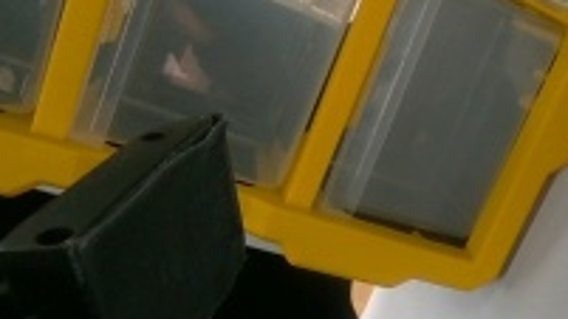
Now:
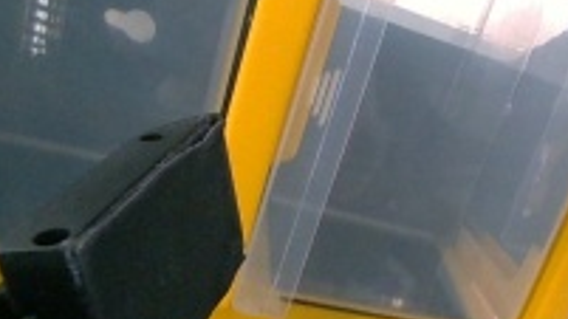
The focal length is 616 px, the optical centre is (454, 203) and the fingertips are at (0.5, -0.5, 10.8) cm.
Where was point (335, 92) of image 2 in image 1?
out of view
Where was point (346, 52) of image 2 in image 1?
out of view
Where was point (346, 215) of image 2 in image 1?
[140, 104]
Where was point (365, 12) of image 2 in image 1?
out of view
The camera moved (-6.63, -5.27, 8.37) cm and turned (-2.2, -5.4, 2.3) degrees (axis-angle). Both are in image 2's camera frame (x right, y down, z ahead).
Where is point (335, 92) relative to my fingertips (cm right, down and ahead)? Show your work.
Same point in image 1: out of view, so can't triangulate
Depth ≈ 13.7 cm
Right of the camera = (x - centre x) × depth / focal length = (335 - 454) × 13.7 / 616 = -2.6 cm
Down from the camera = (y - centre y) × depth / focal length = (92 - 203) × 13.7 / 616 = -2.5 cm
From the fingertips = (right, down, depth) - fingertips = (-2.6, -2.5, 13.7) - (0.5, -0.5, 10.8) = (-3.1, -2.0, 2.9) cm
Would the fingertips close on that exact spot? no
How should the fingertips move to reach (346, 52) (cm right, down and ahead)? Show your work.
Same point in image 1: out of view, so can't triangulate
Depth ≈ 13.5 cm
Right of the camera = (x - centre x) × depth / focal length = (346 - 454) × 13.5 / 616 = -2.4 cm
Down from the camera = (y - centre y) × depth / focal length = (52 - 203) × 13.5 / 616 = -3.3 cm
From the fingertips = (right, down, depth) - fingertips = (-2.4, -3.3, 13.5) - (0.5, -0.5, 10.8) = (-2.9, -2.8, 2.7) cm
Would the fingertips close on that exact spot? no
